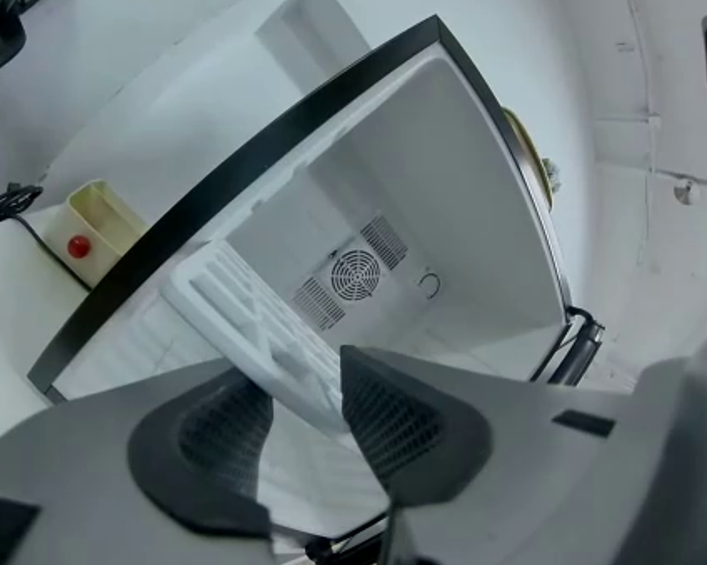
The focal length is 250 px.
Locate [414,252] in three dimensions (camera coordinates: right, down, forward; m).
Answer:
(0.100, -0.047, 0.416)

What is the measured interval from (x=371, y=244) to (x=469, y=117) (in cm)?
23.1

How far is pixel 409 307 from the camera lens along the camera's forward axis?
44.3cm

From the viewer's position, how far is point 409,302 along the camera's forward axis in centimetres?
44.0

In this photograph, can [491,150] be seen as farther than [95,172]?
No

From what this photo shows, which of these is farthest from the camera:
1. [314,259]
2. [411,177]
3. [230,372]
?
[314,259]

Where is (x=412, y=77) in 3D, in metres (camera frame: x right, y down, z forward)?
(0.058, -0.166, 0.168)

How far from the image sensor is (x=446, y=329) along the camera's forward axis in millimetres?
423

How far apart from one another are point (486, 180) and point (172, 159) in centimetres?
58.8

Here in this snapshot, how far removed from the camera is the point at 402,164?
0.29 m

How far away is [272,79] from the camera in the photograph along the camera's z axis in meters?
0.46

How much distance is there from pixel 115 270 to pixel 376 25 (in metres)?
0.68

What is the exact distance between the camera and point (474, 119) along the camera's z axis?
0.18 meters

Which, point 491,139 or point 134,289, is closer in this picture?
point 134,289

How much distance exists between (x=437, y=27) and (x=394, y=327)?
1.343 feet

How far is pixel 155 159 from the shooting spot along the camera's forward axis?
15.63 inches

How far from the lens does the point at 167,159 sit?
16.19 inches
